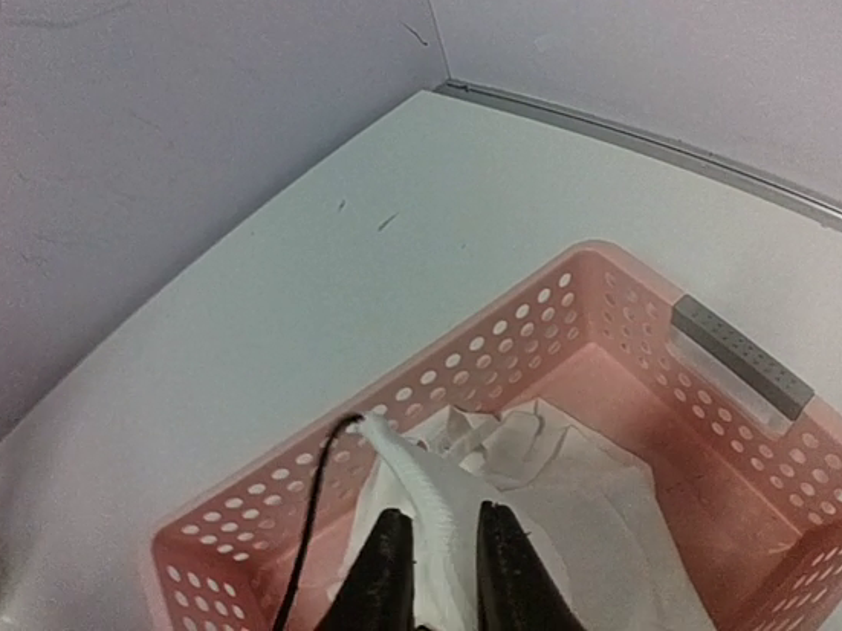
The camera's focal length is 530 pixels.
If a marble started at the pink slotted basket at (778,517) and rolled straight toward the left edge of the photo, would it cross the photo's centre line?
yes
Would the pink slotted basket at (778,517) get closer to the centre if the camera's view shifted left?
no
